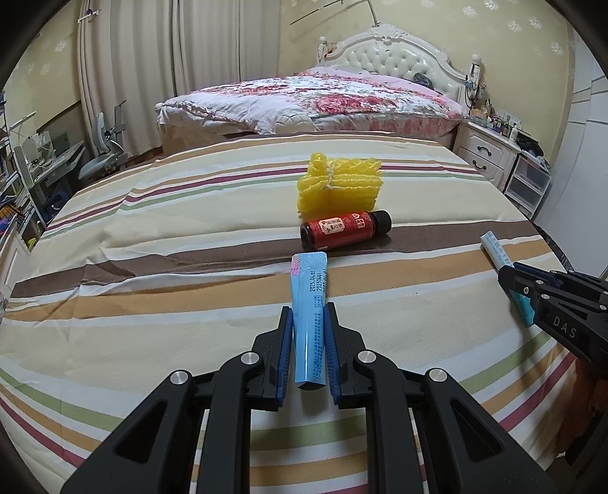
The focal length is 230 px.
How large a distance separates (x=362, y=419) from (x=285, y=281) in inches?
3.94

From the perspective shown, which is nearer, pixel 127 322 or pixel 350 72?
pixel 127 322

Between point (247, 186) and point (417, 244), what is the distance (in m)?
0.180

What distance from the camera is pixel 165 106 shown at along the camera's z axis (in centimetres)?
124.6

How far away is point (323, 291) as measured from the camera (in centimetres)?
13.2

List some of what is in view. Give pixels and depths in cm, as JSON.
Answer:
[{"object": "blue packet", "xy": [309, 323], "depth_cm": 11.6}, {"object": "striped bedspread", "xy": [171, 235], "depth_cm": 18.7}, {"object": "floral-quilted bed", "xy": [315, 100], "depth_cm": 56.9}]

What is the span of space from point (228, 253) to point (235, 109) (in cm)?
62.2

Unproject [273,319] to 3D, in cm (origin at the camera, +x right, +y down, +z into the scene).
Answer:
(-2.1, 3.9, 13.7)

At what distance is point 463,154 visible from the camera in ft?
4.589

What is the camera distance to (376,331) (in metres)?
0.132

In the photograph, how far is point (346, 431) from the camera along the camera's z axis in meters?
0.092

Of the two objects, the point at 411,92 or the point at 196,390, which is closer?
the point at 196,390

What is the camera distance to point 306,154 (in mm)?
301

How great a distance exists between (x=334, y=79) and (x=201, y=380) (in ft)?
7.530

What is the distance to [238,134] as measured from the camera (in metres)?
0.602

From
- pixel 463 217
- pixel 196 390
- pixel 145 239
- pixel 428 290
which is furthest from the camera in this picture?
pixel 463 217

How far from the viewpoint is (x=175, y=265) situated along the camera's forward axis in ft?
0.536

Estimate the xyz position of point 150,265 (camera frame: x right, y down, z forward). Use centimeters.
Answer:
(-13.0, 0.8, 16.1)
